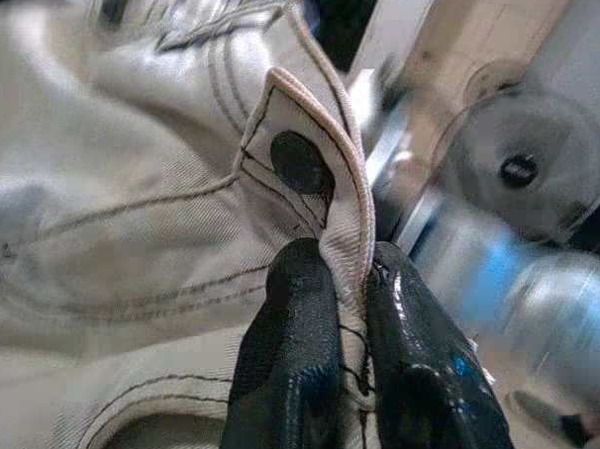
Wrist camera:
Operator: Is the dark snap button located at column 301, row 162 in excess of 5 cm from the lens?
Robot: Yes.
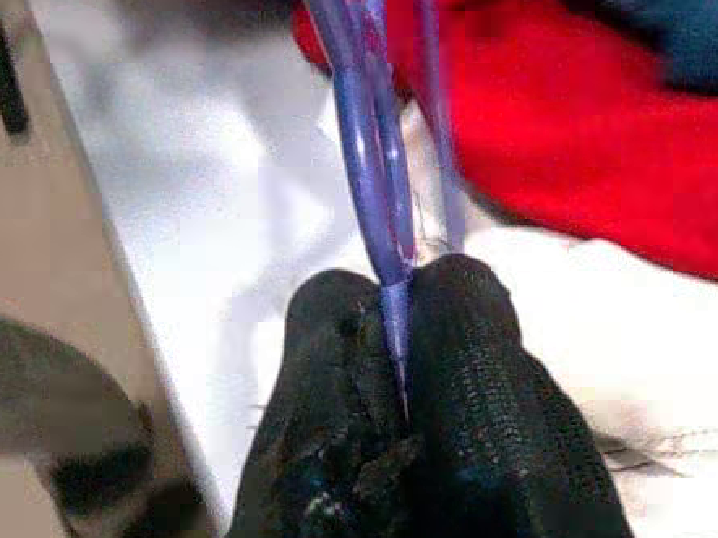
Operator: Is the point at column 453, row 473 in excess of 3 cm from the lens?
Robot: Yes.
